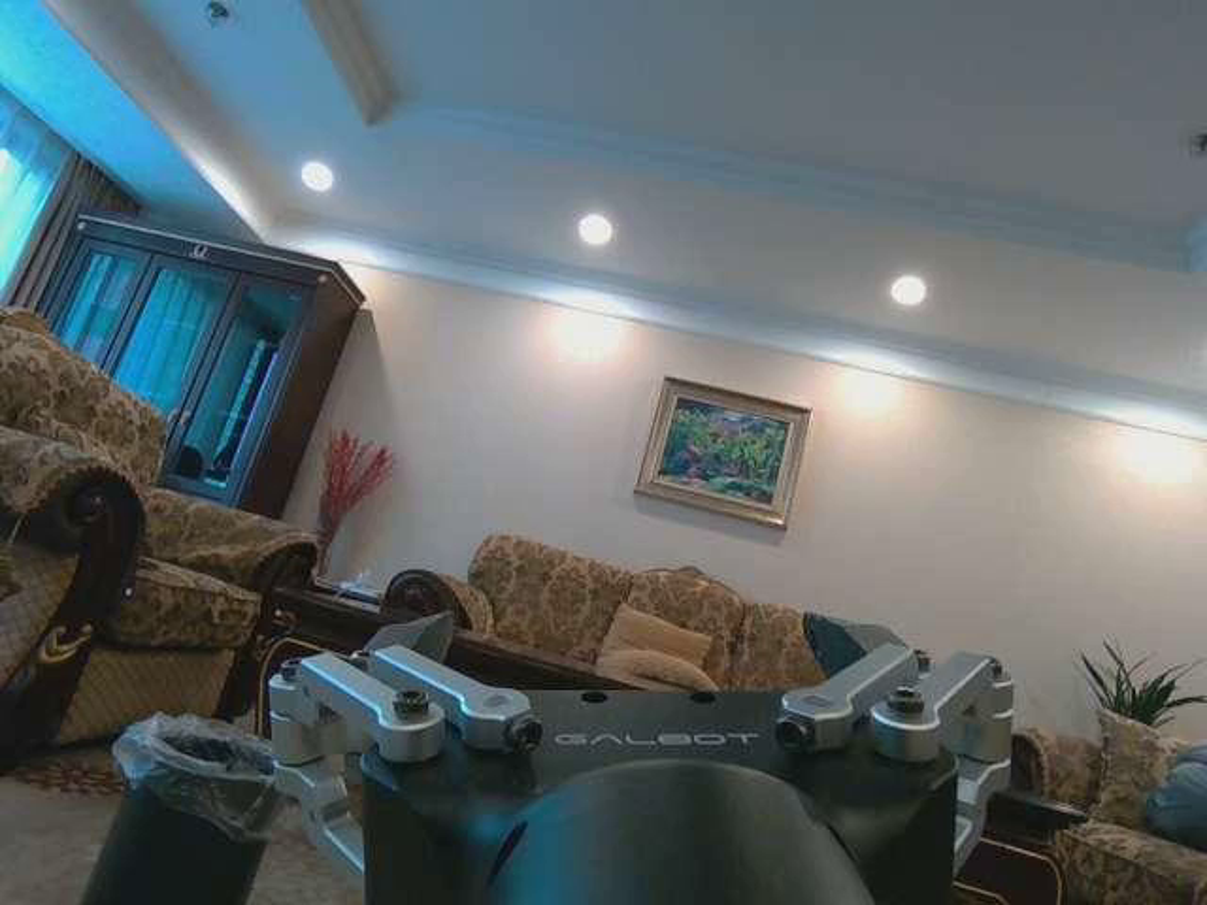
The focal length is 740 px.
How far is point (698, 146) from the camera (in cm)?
314.6
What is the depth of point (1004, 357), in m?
3.890
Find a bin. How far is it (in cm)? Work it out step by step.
Location: (185, 813)
Opposite edges: (120, 806), (269, 834)
Apparent span = √((269 − 120)² + (834 − 806)²) = 152 px
Physical span ≈ 20.7 cm
Depth = focal length × physical span ÷ apparent span = 740 × 20.7 ÷ 152 = 100.8 cm
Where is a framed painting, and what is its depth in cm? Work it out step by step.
Location: (721, 451)
Opposite edges: (650, 432), (798, 470)
Apparent span = √((798 − 650)² + (470 − 432)²) = 153 px
Physical span ≈ 79.1 cm
Depth = focal length × physical span ÷ apparent span = 740 × 79.1 ÷ 153 = 382.6 cm
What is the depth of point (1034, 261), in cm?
311.8
